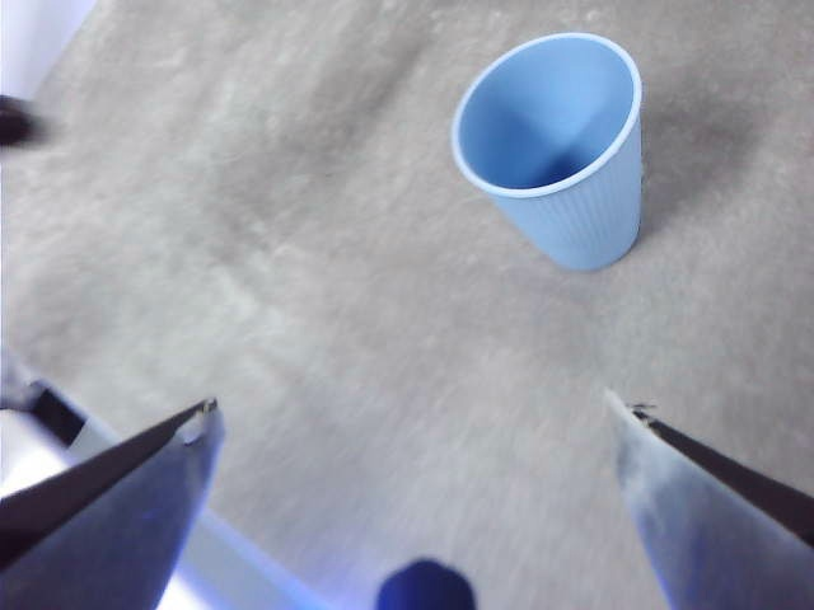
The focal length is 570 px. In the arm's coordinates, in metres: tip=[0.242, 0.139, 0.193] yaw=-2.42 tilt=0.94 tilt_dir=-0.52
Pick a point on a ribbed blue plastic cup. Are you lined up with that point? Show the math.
Ribbed blue plastic cup: pixel (547, 132)
Spot straight below the gripper: (565, 522)
Gap right in the picture ≈ 0.025 m, ignoring height (the point only appears left of the landing spot because of the viewpoint)
Gap up in the picture ≈ 0.189 m
Picture right, in the arm's axes = (cos(yaw), sin(yaw)) = (cos(-2.42), sin(-2.42)) = (-0.751, -0.661)
Picture up, in the arm's axes = (-sin(yaw), cos(yaw)) = (0.661, -0.751)
Move = gap right * picture right + gap up * picture up = 0.025 * (-0.751, -0.661) + 0.189 * (0.661, -0.751) = (0.106, -0.158) m
New position = tip + move = (0.242, 0.139) + (0.106, -0.158) = (0.348, -0.019) m
Distance to move = sqrt(0.106^2 + (-0.158)^2) = 0.190 m
Lined up (within 0.02 m)? 0.190 >= 0.02, so no
